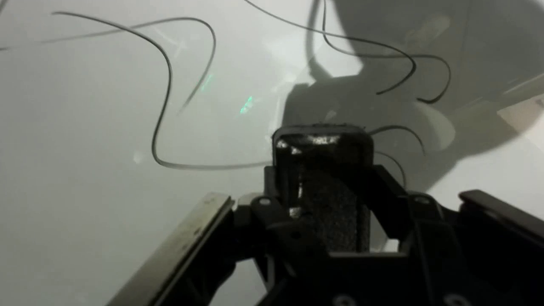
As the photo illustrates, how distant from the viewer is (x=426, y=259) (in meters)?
0.086

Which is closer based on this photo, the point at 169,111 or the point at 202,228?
the point at 202,228

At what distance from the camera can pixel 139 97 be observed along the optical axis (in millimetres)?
395

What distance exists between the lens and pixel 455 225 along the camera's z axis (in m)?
0.119

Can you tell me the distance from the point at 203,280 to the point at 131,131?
0.338 m

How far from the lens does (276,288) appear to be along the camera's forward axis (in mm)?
85

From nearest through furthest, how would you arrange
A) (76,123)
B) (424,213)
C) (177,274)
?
(177,274) → (424,213) → (76,123)

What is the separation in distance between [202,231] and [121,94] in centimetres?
34.9

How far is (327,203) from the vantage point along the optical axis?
0.154m

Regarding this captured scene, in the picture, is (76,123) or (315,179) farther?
(76,123)

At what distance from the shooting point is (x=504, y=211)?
4.57 inches

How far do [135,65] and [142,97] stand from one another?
41 mm

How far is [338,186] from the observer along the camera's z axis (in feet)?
0.507

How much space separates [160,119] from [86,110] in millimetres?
91

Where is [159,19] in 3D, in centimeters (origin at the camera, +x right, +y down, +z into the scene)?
(-14.2, -16.9, 39.5)

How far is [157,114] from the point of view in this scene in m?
0.398

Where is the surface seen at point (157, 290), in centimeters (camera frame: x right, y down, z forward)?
(-2.9, 3.5, 7.9)

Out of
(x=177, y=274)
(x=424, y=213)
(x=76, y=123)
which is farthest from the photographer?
(x=76, y=123)

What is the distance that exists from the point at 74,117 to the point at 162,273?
0.381 metres

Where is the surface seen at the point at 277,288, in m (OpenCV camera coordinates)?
(0.002, 0.037, 0.085)

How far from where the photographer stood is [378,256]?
96 millimetres

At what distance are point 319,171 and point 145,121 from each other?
0.309 meters

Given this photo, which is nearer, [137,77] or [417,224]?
[417,224]
